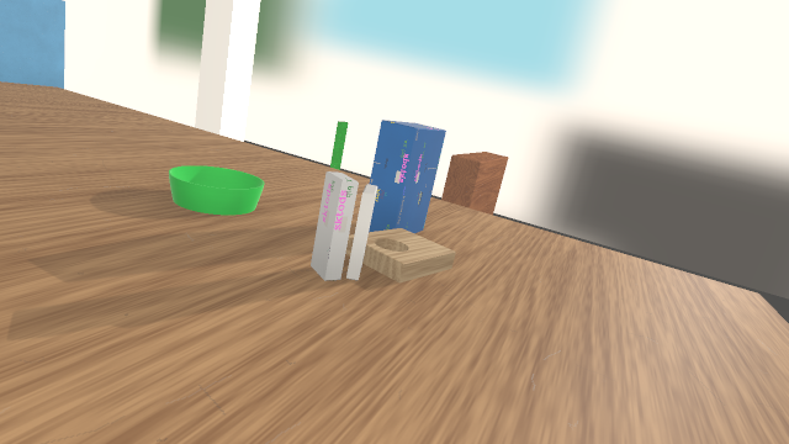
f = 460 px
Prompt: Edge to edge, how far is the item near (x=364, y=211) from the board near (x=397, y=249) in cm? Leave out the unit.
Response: 0.5

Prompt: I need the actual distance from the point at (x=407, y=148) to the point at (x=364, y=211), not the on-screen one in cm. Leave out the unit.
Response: 9.6

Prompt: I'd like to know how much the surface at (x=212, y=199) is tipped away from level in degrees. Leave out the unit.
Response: 78

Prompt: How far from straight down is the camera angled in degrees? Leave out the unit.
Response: 75

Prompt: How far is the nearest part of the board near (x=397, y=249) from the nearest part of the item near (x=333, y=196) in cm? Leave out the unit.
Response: 2.8

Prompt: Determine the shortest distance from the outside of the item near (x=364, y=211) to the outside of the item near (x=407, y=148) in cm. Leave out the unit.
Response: 6.4

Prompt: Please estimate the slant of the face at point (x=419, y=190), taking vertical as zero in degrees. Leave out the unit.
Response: 0

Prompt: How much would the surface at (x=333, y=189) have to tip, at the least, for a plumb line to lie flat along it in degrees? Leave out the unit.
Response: 0

